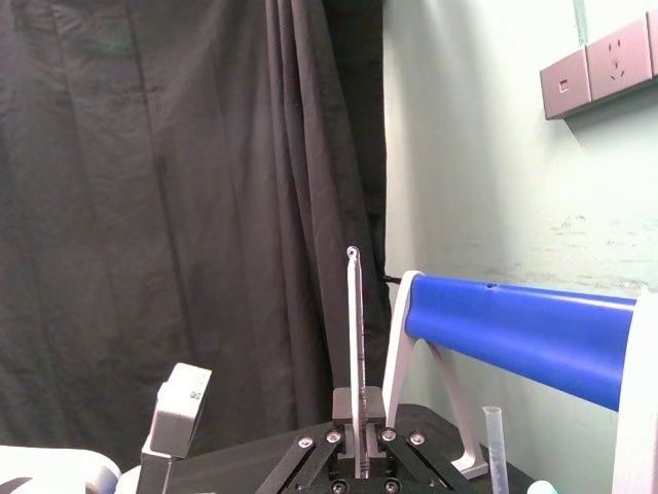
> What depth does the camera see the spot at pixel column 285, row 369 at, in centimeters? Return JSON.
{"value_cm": 111.1}
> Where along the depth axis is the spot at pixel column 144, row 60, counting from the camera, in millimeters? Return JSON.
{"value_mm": 1093}
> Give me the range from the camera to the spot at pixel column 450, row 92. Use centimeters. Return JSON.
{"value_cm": 97.4}
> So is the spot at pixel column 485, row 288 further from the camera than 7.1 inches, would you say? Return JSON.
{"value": true}
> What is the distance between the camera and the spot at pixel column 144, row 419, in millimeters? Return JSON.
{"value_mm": 1113}
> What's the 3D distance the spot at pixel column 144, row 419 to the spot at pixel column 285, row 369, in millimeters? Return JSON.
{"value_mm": 415}
